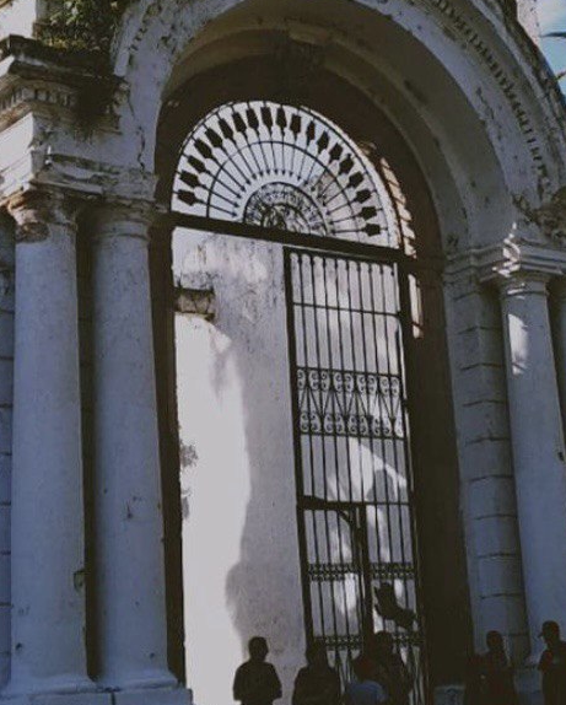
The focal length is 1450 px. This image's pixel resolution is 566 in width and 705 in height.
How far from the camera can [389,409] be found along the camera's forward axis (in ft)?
47.7

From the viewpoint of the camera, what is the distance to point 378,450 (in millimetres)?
16257

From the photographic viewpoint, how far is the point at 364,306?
15.9 metres

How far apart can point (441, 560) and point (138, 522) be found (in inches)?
162

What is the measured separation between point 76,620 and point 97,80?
4.19 m

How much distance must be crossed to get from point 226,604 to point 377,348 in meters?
4.99

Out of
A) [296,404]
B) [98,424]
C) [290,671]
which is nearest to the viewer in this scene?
[98,424]

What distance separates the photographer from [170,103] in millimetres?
13321

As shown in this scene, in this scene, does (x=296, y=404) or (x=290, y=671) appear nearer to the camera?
(x=296, y=404)

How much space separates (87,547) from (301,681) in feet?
6.77

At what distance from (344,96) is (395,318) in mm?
2353

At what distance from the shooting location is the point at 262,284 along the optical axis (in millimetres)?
19012

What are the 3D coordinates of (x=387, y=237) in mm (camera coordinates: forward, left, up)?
(15017, -1082, 1189)

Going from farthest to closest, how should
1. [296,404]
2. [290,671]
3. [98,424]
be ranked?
[290,671]
[296,404]
[98,424]

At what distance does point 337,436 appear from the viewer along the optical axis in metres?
13.8

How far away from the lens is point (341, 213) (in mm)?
14681

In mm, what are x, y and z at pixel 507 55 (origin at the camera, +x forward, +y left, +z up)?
(14546, -2276, 3002)

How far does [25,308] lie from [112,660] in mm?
2718

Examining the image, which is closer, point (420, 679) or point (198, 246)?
point (420, 679)

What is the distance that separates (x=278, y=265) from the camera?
19.1 metres

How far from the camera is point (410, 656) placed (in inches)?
556

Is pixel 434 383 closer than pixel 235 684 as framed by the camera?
No

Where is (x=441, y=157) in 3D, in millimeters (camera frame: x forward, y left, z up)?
(15092, -1656, 2034)
